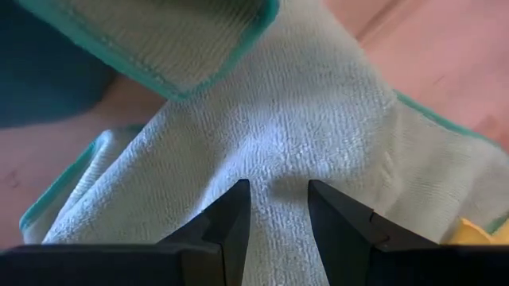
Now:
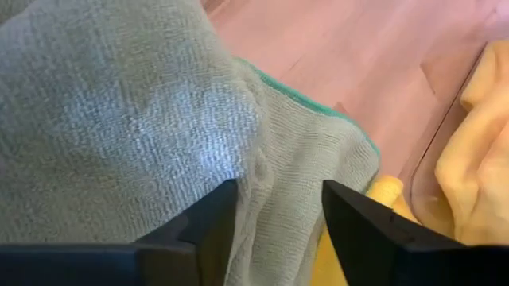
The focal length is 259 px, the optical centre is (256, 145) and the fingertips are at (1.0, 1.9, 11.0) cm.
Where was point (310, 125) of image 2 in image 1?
[444, 143]
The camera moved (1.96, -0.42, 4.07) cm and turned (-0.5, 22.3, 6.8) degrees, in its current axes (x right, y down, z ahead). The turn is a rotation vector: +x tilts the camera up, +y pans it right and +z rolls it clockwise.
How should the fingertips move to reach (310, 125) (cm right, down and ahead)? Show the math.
Same point in image 1: (444, 143)
Lens distortion: too large to triangulate
Depth by eye ≈ 15.3 cm
Right of the camera = (x - centre x) · depth / focal length = (310 - 256) · 15.3 / 259 = 3.2 cm
Down from the camera = (y - centre y) · depth / focal length = (125 - 145) · 15.3 / 259 = -1.2 cm
Offset = (right, down, depth) - fingertips = (3.2, -1.2, 15.3) - (1.0, 1.9, 11.0) = (2.2, -3.1, 4.3) cm
If I closed now, would that point be between the fingertips? no
